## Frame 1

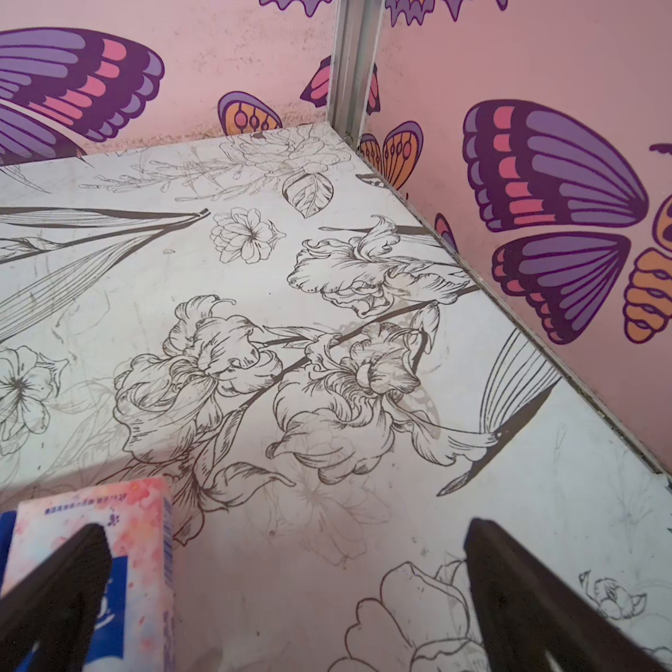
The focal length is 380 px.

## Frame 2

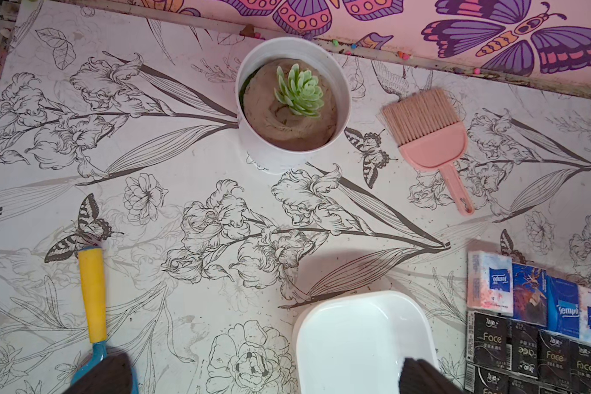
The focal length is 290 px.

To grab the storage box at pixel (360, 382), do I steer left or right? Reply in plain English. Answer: The lateral correction needed for the storage box at pixel (360, 382) is to the right.
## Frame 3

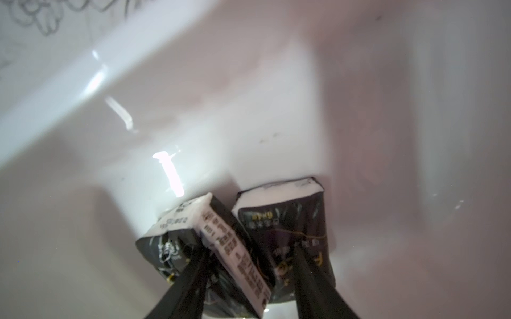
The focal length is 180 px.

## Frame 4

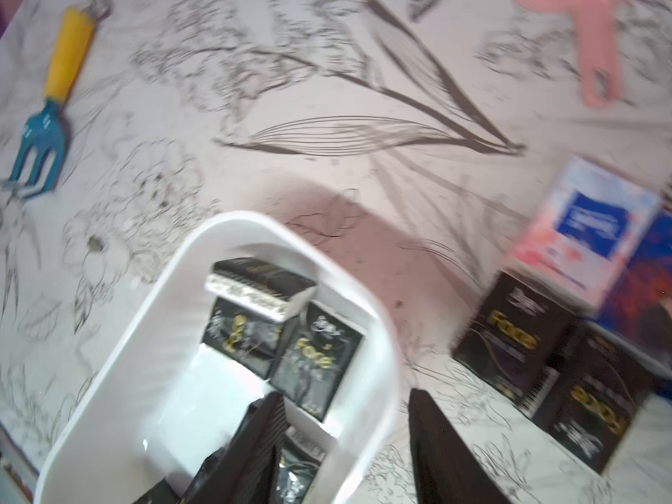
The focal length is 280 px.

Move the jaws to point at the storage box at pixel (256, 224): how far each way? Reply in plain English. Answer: The sideways and vertical offset from the gripper's axis to the storage box at pixel (256, 224) is 0.062 meters left and 0.016 meters up.
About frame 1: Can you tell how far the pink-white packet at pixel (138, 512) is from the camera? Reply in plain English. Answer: Looking through the camera, the pink-white packet at pixel (138, 512) is about 0.140 meters away.
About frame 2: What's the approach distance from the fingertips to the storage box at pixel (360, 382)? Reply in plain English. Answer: The approach depth from the fingertips to the storage box at pixel (360, 382) is about 0.179 meters.
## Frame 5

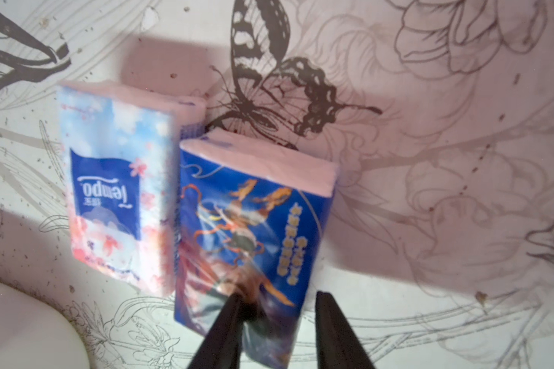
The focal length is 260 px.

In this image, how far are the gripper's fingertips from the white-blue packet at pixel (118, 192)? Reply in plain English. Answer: Measured from the fingertips, the white-blue packet at pixel (118, 192) is 0.072 meters away.
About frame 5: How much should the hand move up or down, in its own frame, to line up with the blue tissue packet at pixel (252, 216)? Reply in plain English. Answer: Viewed through the wrist-mounted camera, the blue tissue packet at pixel (252, 216) is displaced vertically from the gripper's boresight by 0.039 meters up.
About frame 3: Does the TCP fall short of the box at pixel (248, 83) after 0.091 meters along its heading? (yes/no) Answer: No
